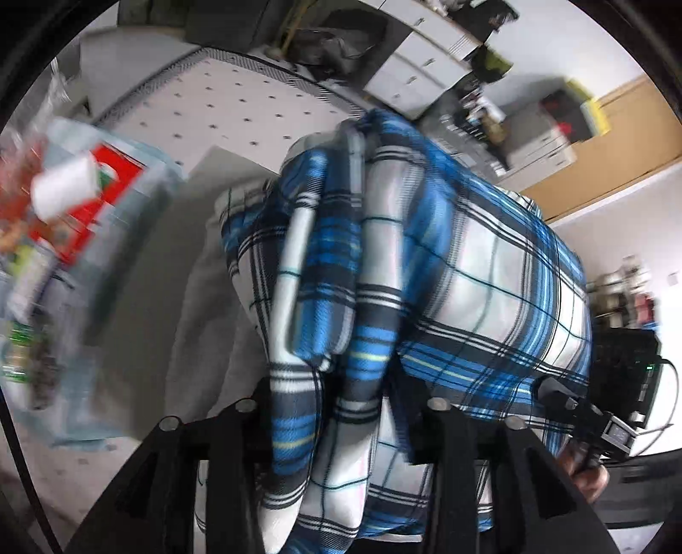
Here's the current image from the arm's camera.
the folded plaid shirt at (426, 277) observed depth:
10.2 cm
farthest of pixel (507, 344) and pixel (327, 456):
pixel (507, 344)
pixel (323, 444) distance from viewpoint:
8.4 cm
